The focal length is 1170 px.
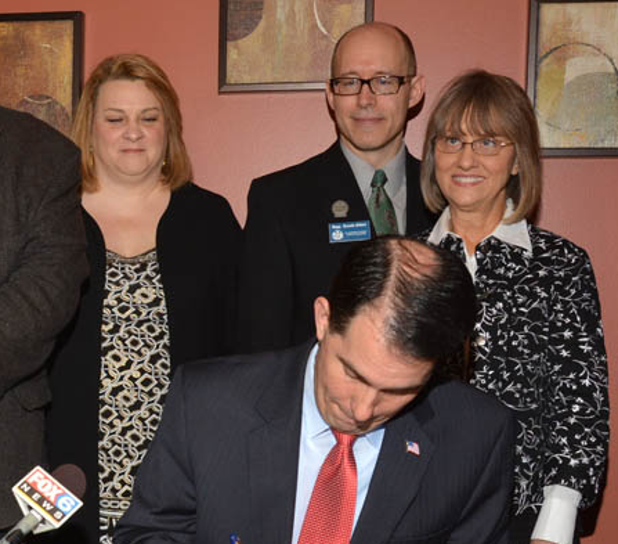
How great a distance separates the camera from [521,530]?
264 centimetres

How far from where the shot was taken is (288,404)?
203 cm

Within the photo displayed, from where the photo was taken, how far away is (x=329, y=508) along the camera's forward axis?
6.38 feet

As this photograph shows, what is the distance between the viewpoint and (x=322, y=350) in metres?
1.93

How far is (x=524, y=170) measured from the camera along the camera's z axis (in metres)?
2.80

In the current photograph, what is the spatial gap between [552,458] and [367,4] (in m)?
1.42

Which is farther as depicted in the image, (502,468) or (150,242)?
(150,242)

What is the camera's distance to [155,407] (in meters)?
2.79

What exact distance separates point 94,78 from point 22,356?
3.01 feet

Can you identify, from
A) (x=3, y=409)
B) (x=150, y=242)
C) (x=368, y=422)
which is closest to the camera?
(x=368, y=422)

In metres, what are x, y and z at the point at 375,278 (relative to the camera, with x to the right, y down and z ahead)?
(0.10, 0.01, 1.83)

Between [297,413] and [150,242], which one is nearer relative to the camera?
[297,413]

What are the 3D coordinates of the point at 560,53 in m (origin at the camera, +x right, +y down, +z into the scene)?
(0.68, -0.59, 3.26)

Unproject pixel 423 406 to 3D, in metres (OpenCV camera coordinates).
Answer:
(0.21, 0.24, 2.09)

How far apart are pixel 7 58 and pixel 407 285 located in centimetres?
204

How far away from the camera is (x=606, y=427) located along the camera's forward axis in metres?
2.67

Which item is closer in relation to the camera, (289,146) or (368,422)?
(368,422)

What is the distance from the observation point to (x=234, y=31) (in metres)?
3.39

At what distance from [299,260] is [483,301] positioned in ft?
1.54

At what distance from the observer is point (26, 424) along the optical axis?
252 centimetres

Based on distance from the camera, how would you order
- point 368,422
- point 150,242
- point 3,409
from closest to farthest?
point 368,422 < point 3,409 < point 150,242

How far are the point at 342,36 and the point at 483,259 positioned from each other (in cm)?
84

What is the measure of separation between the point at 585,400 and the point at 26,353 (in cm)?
124
